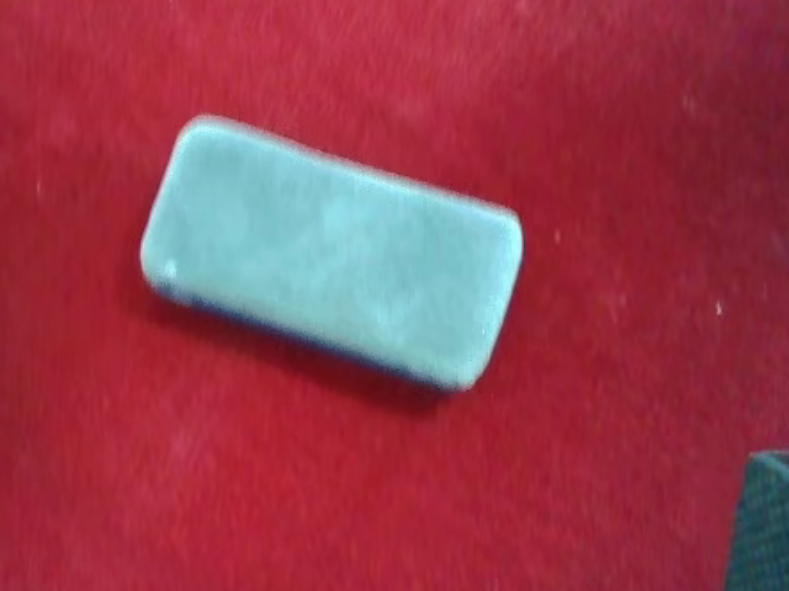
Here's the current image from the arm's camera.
Side offset from my fingertips to the red cloth near (114, 506), in millimetres?
=> Left 44 mm.
Does the TCP fall short of the red cloth near (114, 506) after 98 mm along its heading? (Y/N)
=> Y.
